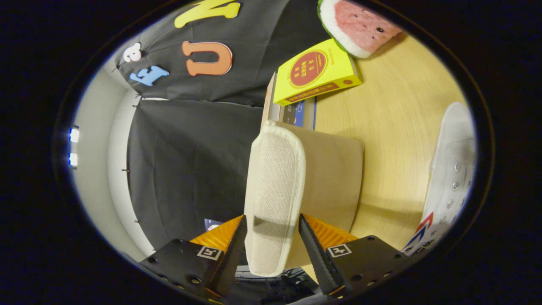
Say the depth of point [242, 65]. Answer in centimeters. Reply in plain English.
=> Along the camera's viewing axis, point [242, 65] is 52.2 cm out.
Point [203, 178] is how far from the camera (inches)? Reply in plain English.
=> The camera is separated from point [203, 178] by 34.0 in.
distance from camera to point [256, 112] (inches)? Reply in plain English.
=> In camera coordinates, point [256, 112] has a depth of 36.7 in.
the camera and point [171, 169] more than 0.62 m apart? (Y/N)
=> Y
